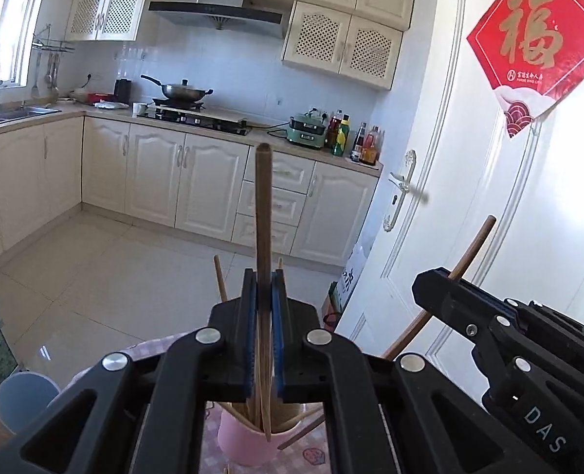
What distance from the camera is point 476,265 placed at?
1.684ft

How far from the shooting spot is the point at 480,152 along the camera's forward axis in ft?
1.751

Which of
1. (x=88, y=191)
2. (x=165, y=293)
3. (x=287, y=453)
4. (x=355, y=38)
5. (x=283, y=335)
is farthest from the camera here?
(x=88, y=191)

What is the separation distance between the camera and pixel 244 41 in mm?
1875

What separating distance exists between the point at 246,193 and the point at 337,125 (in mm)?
820

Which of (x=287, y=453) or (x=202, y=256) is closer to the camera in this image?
(x=287, y=453)

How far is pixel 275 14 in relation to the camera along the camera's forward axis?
4.703 ft

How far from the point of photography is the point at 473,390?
0.445 m

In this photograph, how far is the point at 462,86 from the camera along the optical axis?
586 mm

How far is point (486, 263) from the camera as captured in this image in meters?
0.495

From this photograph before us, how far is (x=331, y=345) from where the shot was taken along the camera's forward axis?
0.081 metres

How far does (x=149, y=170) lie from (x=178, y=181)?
0.731ft

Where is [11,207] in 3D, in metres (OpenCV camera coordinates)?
(-1.526, -0.106, 1.107)

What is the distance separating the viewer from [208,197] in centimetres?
186.8

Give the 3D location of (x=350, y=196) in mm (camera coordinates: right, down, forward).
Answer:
(367, -248, 1856)

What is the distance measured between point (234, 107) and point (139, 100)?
2.656 ft

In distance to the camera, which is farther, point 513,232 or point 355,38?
point 355,38

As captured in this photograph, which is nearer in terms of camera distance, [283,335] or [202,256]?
[283,335]

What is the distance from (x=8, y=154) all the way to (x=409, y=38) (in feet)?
8.083

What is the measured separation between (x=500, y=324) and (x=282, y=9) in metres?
2.306

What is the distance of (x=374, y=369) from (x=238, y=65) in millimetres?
2332

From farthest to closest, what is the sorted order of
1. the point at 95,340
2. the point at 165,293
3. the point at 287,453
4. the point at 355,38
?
the point at 355,38 → the point at 165,293 → the point at 95,340 → the point at 287,453

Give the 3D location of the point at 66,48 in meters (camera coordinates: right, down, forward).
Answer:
(-1.825, -1.500, 1.560)
